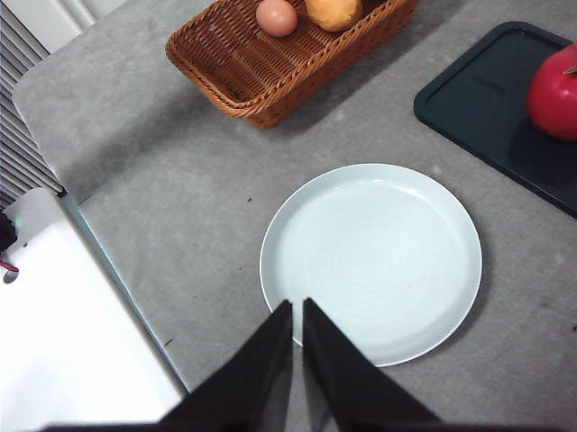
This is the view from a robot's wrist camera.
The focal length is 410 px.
Would you say the surface at (507, 288) or the surface at (491, 82) is farther from the camera? the surface at (491, 82)
Could you check if the surface at (226, 120) is closer to the camera than 10 inches? True or false? false
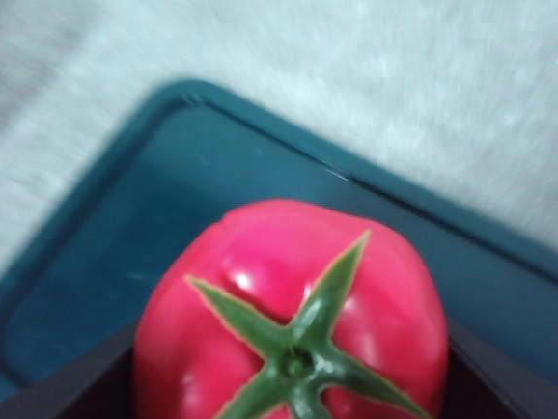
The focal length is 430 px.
Would you say the surface at (555, 6) or the surface at (156, 353) is farther from the camera? the surface at (555, 6)
Could you check if the surface at (437, 120) is closer to the camera than 4 inches? True or false? false
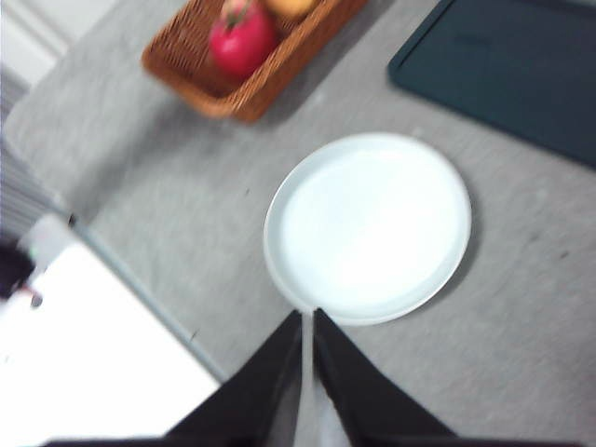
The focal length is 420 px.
Would you say the surface at (465, 282) or the surface at (113, 25) is farther from the camera? the surface at (113, 25)
Could you check if the surface at (351, 91) is closer to the camera than 7 inches? True or false? false
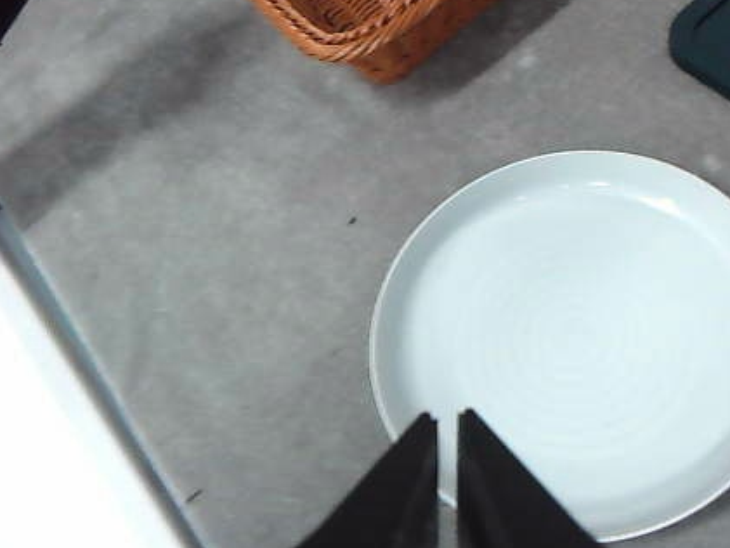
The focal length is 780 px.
Could you check if the surface at (238, 179) is closer to the camera than 10 inches? True or false? false
